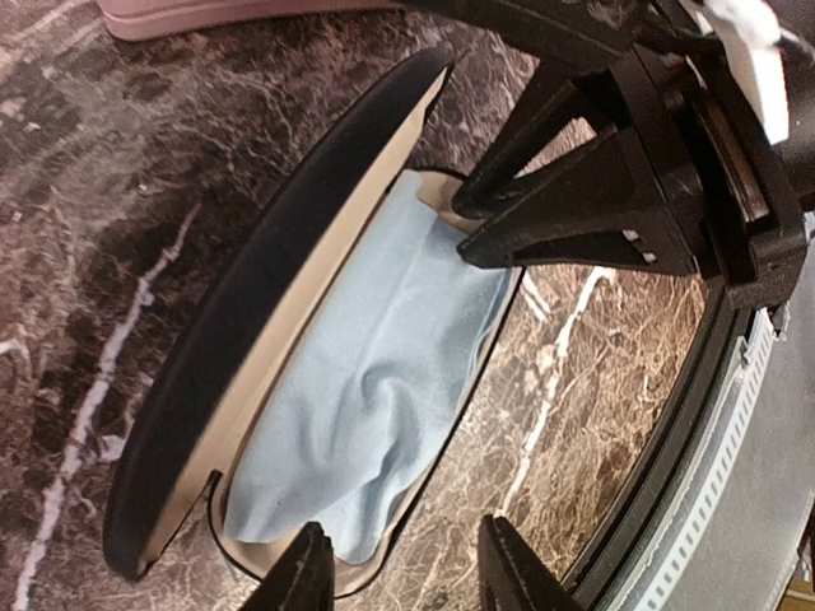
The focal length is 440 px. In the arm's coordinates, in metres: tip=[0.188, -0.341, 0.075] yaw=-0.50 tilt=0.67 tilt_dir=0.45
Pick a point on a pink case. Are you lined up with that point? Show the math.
Pink case: pixel (131, 19)
Where the gripper would land if lowered straight down: (345, 485)
Error right in the picture ≈ -0.086 m
Error up in the picture ≈ 0.164 m
Picture right, in the arm's axes = (cos(yaw), sin(yaw)) = (cos(-0.50), sin(-0.50)) = (0.878, -0.479)
Picture up, in the arm's axes = (-sin(yaw), cos(yaw)) = (0.479, 0.878)
Move = error right × picture right + error up × picture up = -0.086 × (0.878, -0.479) + 0.164 × (0.479, 0.878) = (0.003, 0.185) m
Target = tip + move = (0.188, -0.341) + (0.003, 0.185) = (0.191, -0.156) m
Distance to move = √(0.003² + 0.185²) = 0.185 m
Lined up (within 0.02 m)? 0.185 ≥ 0.02, so no
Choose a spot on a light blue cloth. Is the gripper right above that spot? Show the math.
Light blue cloth: pixel (361, 413)
Where the gripper would land if lowered straight down: (345, 485)
Error right in the picture ≈ 0.008 m
Error up in the picture ≈ 0.024 m
Picture right, in the arm's axes = (cos(yaw), sin(yaw)) = (cos(-0.50), sin(-0.50)) = (0.878, -0.479)
Picture up, in the arm's axes = (-sin(yaw), cos(yaw)) = (0.479, 0.878)
Move = error right × picture right + error up × picture up = 0.008 × (0.878, -0.479) + 0.024 × (0.479, 0.878) = (0.019, 0.017) m
Target = tip + move = (0.188, -0.341) + (0.019, 0.017) = (0.207, -0.324) m
Distance to move = √(0.019² + 0.017²) = 0.025 m
Lined up (within 0.02 m)? 0.025 ≥ 0.02, so no
